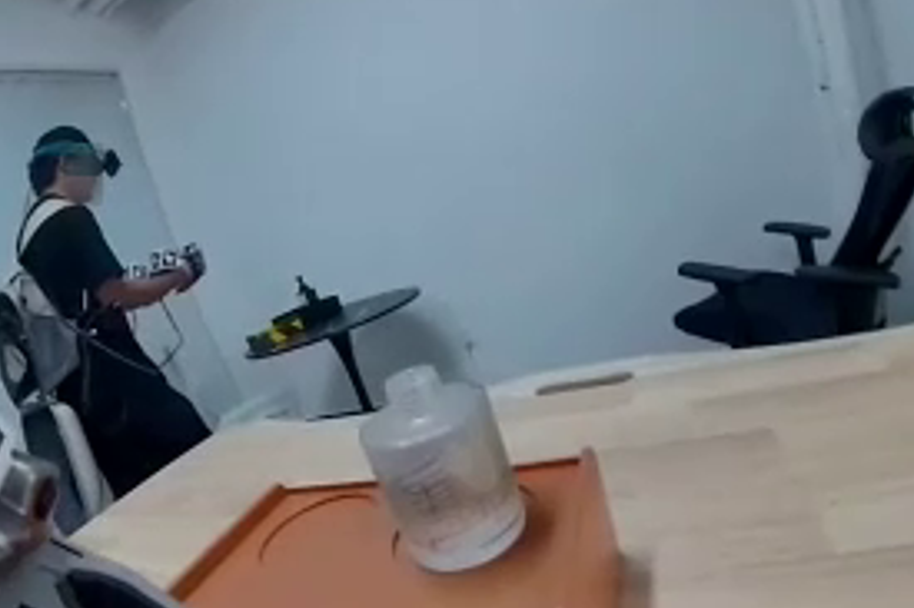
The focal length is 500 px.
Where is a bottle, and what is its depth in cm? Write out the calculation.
Position in the image: (440, 460)
Opposite edges: (381, 488), (504, 447)
Size in the image = √((504 − 381)² + (488 − 447)²) = 130 px
Real size ≈ 6.1 cm
Distance = focal length × real size ÷ size in the image = 500 × 6.1 ÷ 130 = 23.5 cm
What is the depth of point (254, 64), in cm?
205.4
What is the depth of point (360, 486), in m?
0.349
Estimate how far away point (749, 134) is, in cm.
162.8
